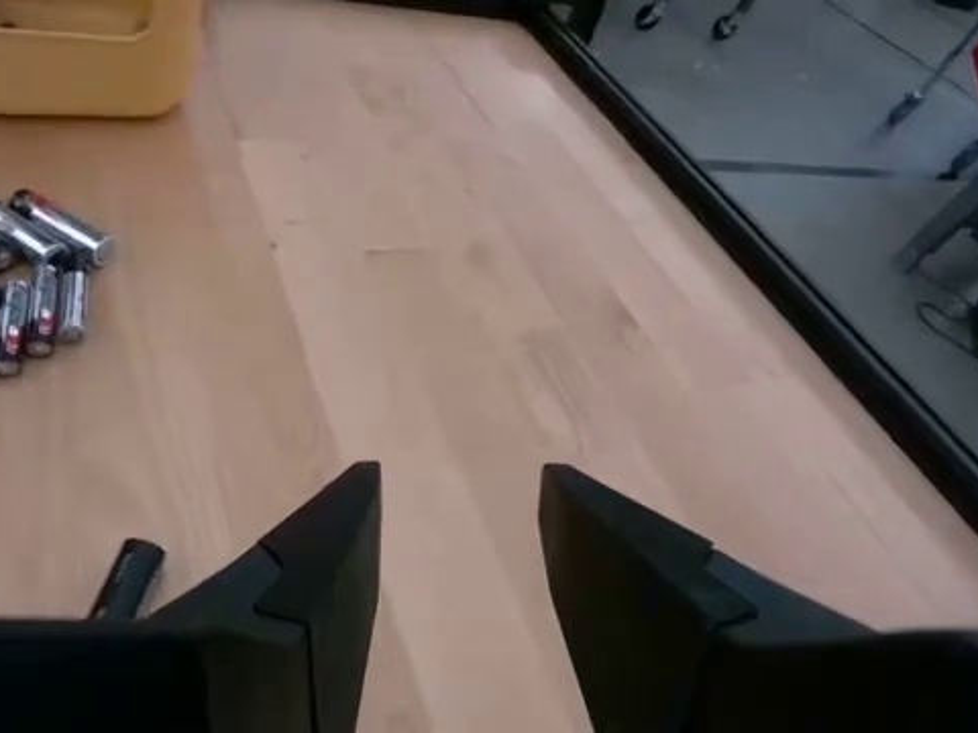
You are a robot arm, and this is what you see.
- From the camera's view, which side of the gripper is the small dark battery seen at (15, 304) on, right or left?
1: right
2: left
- 2: left
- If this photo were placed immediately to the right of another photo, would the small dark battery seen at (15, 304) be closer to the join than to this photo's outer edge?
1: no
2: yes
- 2: yes
